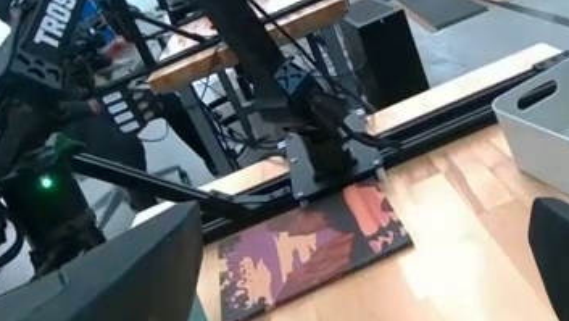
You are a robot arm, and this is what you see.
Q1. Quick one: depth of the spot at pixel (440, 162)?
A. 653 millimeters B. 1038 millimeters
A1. A

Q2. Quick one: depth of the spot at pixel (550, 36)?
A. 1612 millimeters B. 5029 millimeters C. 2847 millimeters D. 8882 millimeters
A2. C

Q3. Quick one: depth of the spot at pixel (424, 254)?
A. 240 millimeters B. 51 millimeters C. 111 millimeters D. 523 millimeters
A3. D

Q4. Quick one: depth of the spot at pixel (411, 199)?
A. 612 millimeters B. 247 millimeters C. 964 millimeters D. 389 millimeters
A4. A

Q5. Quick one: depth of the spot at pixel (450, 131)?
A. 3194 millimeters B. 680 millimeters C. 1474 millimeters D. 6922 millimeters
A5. B

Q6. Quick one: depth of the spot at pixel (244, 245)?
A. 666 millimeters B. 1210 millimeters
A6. A

